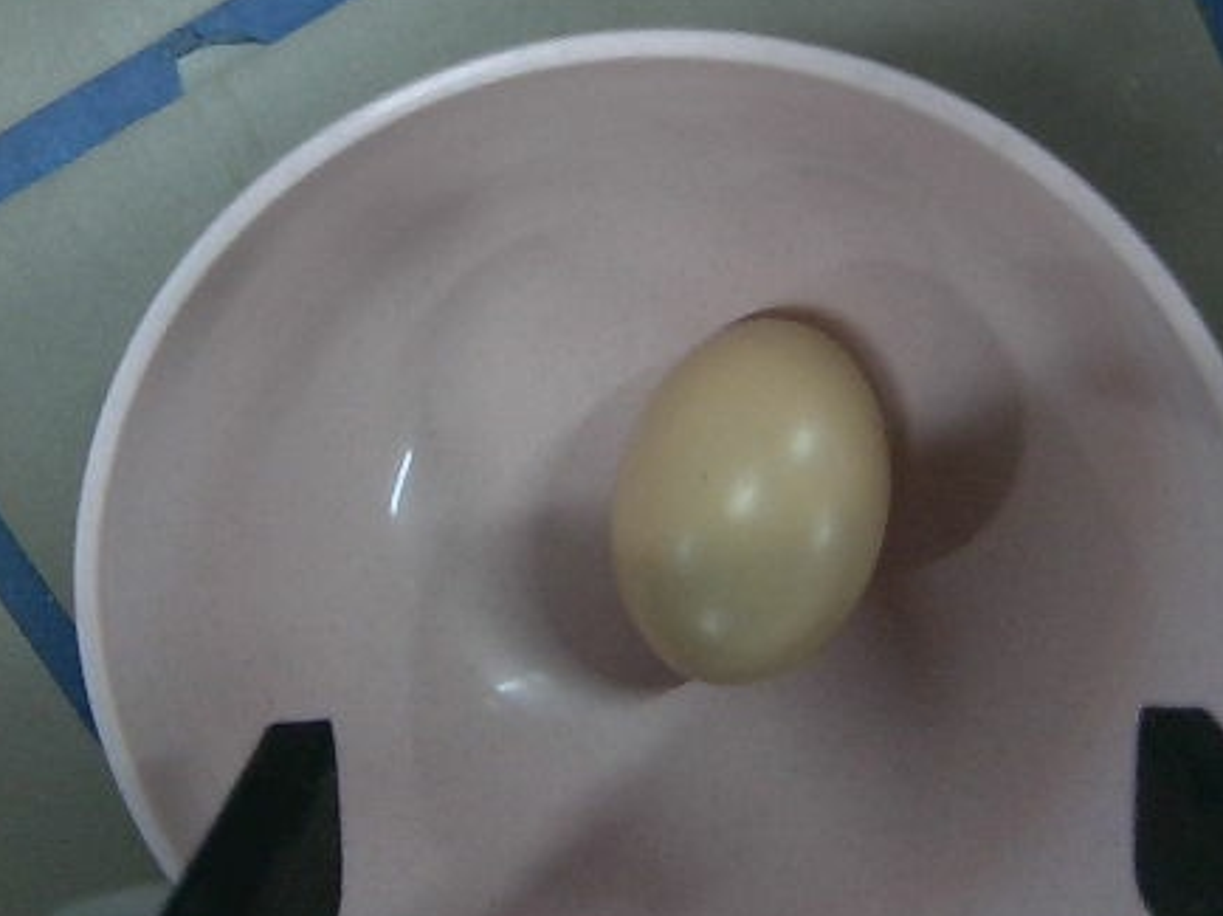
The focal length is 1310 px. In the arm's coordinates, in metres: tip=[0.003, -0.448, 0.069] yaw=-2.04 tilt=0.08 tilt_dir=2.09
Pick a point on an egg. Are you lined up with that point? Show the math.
Egg: at (759, 460)
Where the gripper would land: (719, 626)
Gap right in the picture ≈ 0.006 m
Gap up in the picture ≈ 0.023 m
Picture right, in the arm's axes = (cos(yaw), sin(yaw)) = (cos(-2.04), sin(-2.04)) = (-0.452, -0.892)
Picture up, in the arm's axes = (-sin(yaw), cos(yaw)) = (0.892, -0.452)
Move = gap right · picture right + gap up · picture up = 0.006 · (-0.452, -0.892) + 0.023 · (0.892, -0.452) = (0.018, -0.016) m
Target = tip + move = (0.003, -0.448) + (0.018, -0.016) = (0.021, -0.464) m
Length of the move = √(0.018² + (-0.016)²) = 0.024 m
Lined up (within 0.02 m)? 0.024 ≥ 0.02, so no
